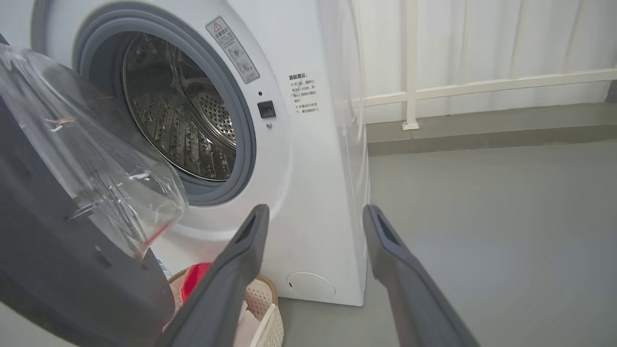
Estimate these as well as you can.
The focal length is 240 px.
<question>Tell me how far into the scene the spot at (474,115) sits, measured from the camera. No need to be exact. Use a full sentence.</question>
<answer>The camera sees the spot at (474,115) at a depth of 98 centimetres.</answer>
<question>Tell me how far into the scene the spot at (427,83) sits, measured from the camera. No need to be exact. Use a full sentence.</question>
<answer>The camera sees the spot at (427,83) at a depth of 93 centimetres.</answer>
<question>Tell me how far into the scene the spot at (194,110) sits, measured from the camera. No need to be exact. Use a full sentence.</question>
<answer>The camera sees the spot at (194,110) at a depth of 66 centimetres.</answer>
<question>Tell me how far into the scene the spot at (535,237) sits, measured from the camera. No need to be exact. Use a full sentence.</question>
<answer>The camera sees the spot at (535,237) at a depth of 53 centimetres.</answer>
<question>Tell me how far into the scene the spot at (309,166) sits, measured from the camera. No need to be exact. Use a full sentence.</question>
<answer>The camera sees the spot at (309,166) at a depth of 32 centimetres.</answer>
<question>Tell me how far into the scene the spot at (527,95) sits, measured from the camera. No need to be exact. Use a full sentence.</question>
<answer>The camera sees the spot at (527,95) at a depth of 91 centimetres.</answer>
